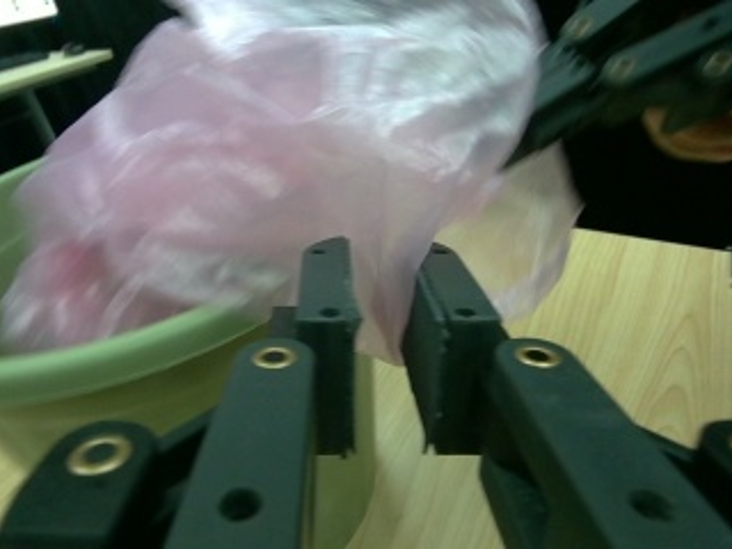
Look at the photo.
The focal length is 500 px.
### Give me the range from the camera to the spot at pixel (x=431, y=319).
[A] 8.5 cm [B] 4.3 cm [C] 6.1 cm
[A] 8.5 cm

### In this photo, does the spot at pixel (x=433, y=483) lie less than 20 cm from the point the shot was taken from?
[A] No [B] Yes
[A] No

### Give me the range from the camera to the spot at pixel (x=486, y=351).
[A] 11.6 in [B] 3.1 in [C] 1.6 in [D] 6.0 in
[B] 3.1 in

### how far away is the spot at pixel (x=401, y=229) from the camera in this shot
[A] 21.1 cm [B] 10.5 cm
[B] 10.5 cm

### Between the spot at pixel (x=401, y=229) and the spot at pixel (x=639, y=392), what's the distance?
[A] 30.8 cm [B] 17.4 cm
[A] 30.8 cm

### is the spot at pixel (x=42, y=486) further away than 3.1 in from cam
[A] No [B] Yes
[A] No

